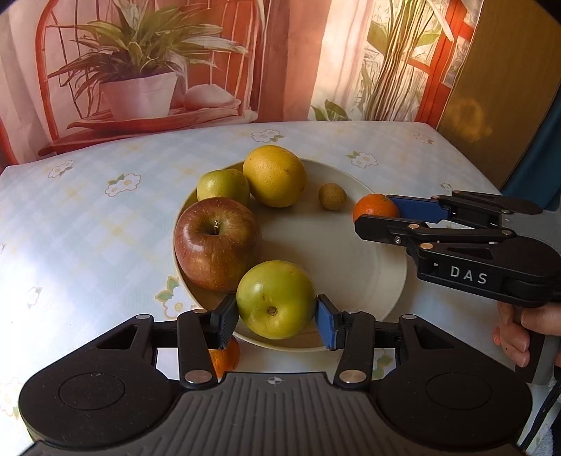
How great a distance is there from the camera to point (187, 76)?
335mm

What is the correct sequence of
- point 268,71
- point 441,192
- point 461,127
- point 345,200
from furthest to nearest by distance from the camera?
point 461,127 > point 268,71 > point 441,192 > point 345,200

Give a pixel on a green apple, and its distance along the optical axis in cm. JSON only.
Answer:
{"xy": [275, 298], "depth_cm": 13.1}

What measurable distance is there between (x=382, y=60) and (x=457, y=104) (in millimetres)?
258

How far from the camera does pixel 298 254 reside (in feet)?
0.680

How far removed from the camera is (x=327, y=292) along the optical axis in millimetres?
189

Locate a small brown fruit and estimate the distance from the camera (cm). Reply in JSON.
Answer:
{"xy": [332, 196], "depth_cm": 22.8}

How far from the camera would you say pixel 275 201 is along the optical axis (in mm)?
213

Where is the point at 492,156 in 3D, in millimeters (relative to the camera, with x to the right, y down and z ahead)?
(597, -224, 512)

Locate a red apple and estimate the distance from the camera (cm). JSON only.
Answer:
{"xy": [216, 242], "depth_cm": 14.9}

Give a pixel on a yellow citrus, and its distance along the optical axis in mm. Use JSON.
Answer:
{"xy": [275, 175], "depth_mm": 203}

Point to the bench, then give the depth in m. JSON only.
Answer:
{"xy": [88, 228], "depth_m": 0.204}

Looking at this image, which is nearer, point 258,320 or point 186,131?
point 258,320

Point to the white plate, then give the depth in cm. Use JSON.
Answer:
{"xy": [351, 277], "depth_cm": 19.8}

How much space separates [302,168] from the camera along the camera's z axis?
0.693 ft

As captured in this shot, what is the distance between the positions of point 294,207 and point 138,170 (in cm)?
18.1

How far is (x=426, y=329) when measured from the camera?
79 mm

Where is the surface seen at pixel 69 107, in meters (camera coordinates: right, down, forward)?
(-0.350, -0.221, 0.296)

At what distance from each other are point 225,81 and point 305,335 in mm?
388

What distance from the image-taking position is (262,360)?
0.516 feet

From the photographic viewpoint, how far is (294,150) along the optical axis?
308mm

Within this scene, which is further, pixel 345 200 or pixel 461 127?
pixel 461 127

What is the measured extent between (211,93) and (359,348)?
42.3 cm
